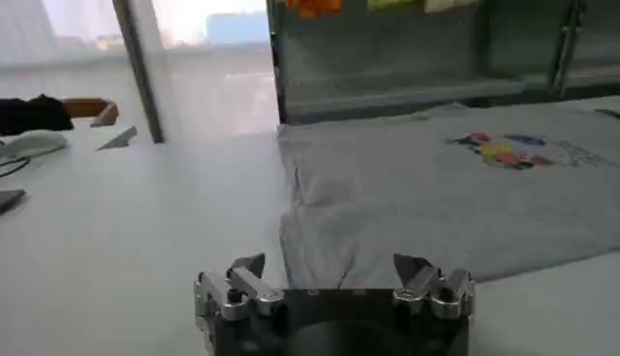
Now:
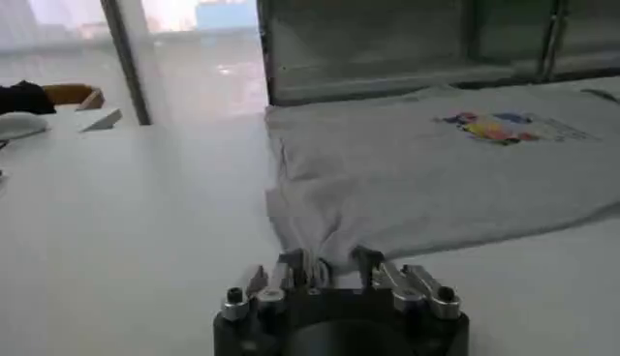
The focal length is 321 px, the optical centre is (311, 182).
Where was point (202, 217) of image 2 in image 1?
[217, 242]
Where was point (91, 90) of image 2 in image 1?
[106, 103]
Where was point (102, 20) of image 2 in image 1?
[116, 32]
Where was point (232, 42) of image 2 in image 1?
[243, 56]
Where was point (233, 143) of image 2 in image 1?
[246, 163]
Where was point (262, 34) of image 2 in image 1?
[273, 48]
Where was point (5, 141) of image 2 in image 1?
[27, 159]
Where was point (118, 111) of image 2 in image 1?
[133, 128]
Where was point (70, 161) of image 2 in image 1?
[87, 179]
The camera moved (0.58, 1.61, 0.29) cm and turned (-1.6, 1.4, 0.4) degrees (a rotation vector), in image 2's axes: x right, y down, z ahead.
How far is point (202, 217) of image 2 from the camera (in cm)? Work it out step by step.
Same point in image 1: (217, 242)
Lens distortion: small
With the camera's turn undone = (217, 242) rotated by (1.6, -1.4, -0.4) degrees = (209, 234)
Disparity in y = 234 - 217 = 17 px
Pixels from centre = 234 - 182 = 52 px
Depth = (focal length × move down - pixels from centre × move ahead) / disparity = (321 × 1.61 - 52 × 0.29) / 17 = (516.81 - 15.08) / 17 = 501.73 / 17 = 29.5 cm
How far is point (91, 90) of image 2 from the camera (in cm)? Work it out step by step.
Same point in image 1: (106, 103)
Lens distortion: small
With the camera's turn undone = (106, 103) rotated by (1.6, -1.4, -0.4) degrees = (93, 94)
Disparity in y = 94 - 90 = 4 px, too small to triangulate
Estimated depth ≈ 144.1 cm
